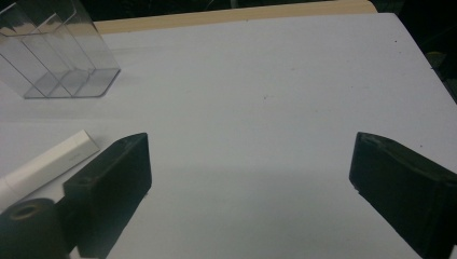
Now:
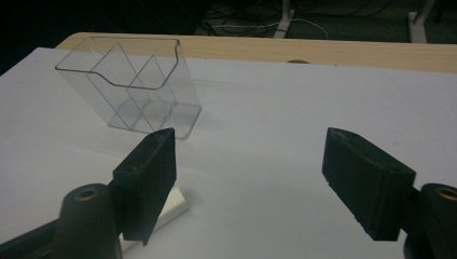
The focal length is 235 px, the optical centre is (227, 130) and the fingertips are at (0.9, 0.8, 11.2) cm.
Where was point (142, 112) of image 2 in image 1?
[60, 82]
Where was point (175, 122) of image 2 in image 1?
[92, 85]
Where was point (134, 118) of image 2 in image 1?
[51, 87]
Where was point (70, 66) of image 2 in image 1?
out of view
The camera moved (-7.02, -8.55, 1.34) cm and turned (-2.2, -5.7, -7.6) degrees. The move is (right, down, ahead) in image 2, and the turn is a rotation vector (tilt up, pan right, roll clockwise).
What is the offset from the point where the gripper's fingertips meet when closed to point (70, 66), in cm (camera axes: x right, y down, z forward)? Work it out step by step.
Match in image 1: out of view, so can't triangulate
Estimated depth: about 26.6 cm
Right of the camera: about -18.0 cm
Down from the camera: about -7.3 cm
From the fingertips = (right, down, depth) - fingertips = (-18.0, -7.3, 26.6) - (0.9, 0.8, 11.2) = (-18.9, -8.1, 15.4) cm
Between the fingers? no
